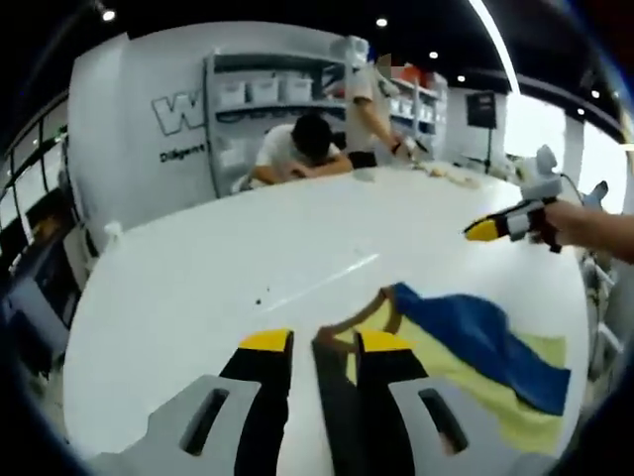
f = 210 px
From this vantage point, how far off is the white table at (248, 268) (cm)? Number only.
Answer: 40.0
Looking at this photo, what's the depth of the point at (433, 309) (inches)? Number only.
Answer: 10.6
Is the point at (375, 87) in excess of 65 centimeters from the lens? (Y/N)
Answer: Y
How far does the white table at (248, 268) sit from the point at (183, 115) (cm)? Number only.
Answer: 236.0
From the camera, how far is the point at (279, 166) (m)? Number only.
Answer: 1.049
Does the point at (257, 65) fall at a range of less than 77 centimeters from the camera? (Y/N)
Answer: N
